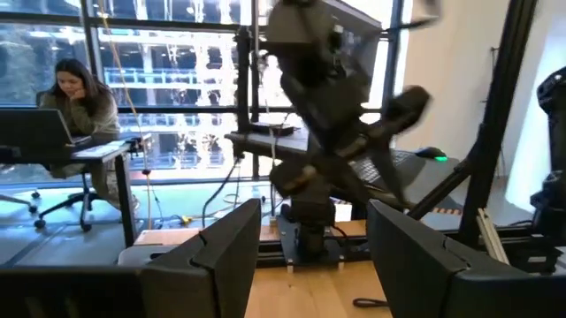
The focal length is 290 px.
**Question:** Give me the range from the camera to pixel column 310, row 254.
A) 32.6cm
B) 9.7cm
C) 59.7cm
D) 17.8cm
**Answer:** C)

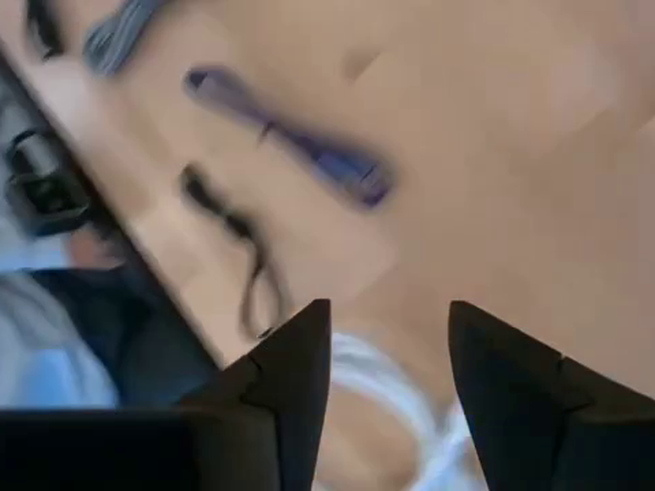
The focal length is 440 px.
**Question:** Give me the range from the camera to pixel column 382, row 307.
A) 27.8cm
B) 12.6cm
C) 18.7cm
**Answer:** A)

